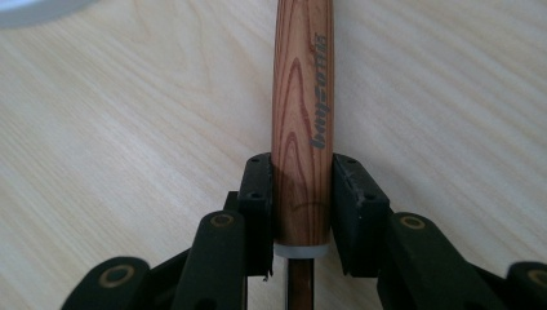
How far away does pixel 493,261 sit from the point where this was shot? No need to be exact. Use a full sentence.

The distance between the camera and pixel 493,261 comes out to 4 inches.

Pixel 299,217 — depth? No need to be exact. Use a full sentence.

The camera depth at pixel 299,217 is 3 inches.

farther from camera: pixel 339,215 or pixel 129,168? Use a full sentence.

Of pixel 339,215 and pixel 129,168, the one farther from the camera is pixel 129,168.

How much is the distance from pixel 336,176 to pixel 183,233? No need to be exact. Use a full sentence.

The real-world distance between pixel 336,176 and pixel 183,233 is approximately 3 inches.

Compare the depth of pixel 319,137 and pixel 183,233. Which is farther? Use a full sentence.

Of pixel 319,137 and pixel 183,233, the camera is farther from pixel 183,233.

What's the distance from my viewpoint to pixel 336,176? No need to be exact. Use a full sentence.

Pixel 336,176 is at a depth of 3 inches.

